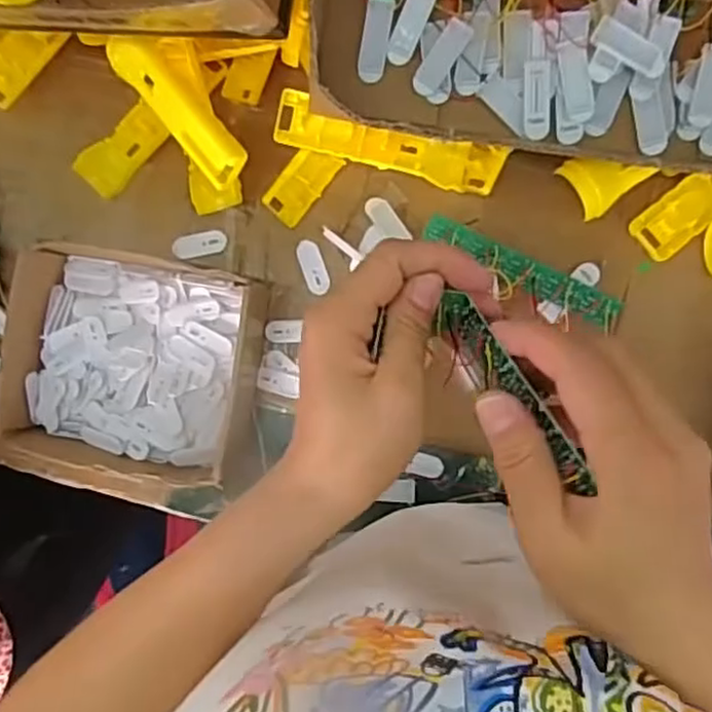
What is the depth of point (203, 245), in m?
0.651
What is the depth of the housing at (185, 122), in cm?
60.3
